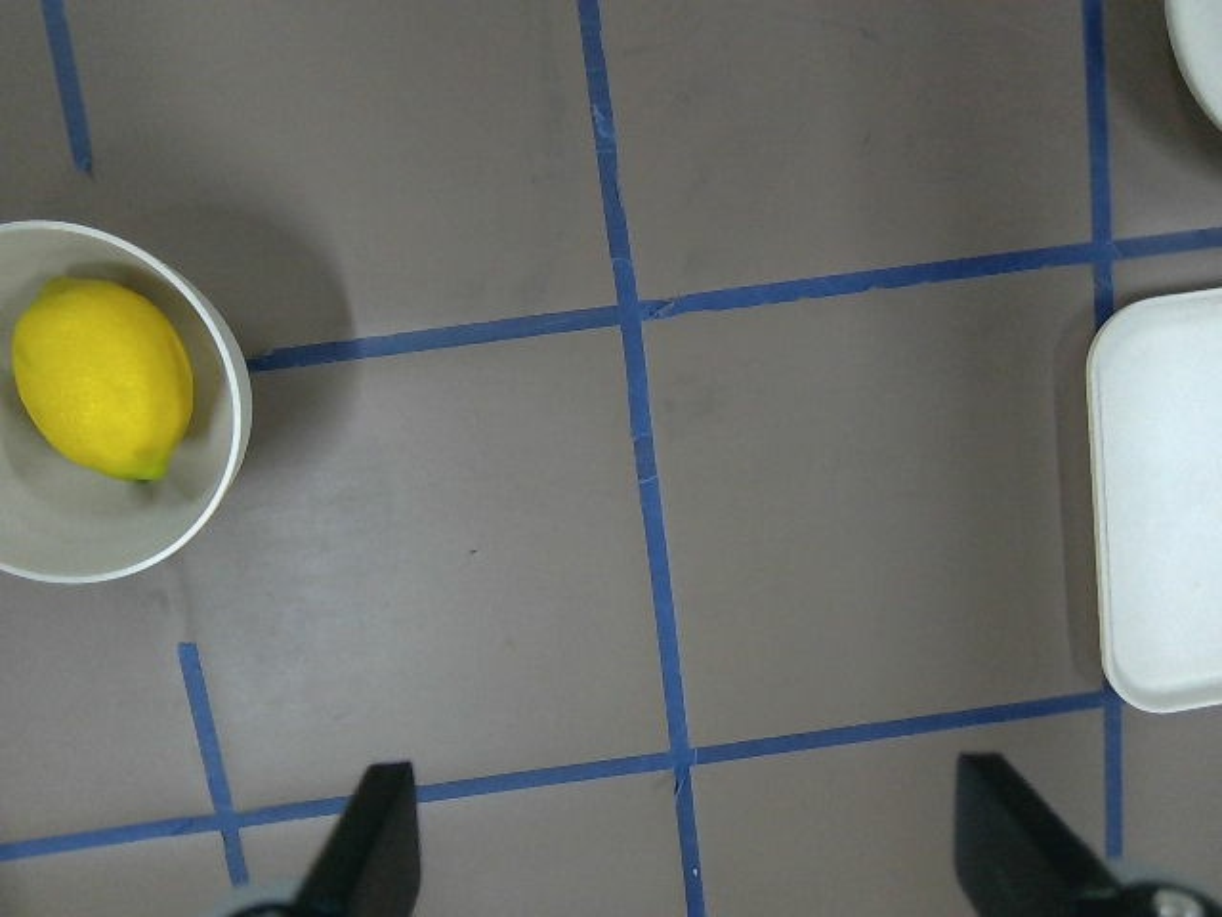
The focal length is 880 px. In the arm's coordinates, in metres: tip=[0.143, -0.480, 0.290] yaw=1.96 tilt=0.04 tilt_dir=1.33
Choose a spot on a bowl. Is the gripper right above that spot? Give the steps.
Bowl: at (73, 524)
Where the gripper would land: (624, 507)
Gap right in the picture ≈ -0.256 m
Gap up in the picture ≈ 0.006 m
Picture right, in the arm's axes = (cos(yaw), sin(yaw)) = (cos(1.96), sin(1.96)) = (-0.379, 0.925)
Picture up, in the arm's axes = (-sin(yaw), cos(yaw)) = (-0.925, -0.379)
Move = gap right · picture right + gap up · picture up = -0.256 · (-0.379, 0.925) + 0.006 · (-0.925, -0.379) = (0.091, -0.239) m
Goal = tip + move = (0.143, -0.480) + (0.091, -0.239) = (0.234, -0.719) m
Length of the move = √(0.091² + (-0.239)²) = 0.256 m
Lined up (within 0.02 m)? 0.256 ≥ 0.02, so no
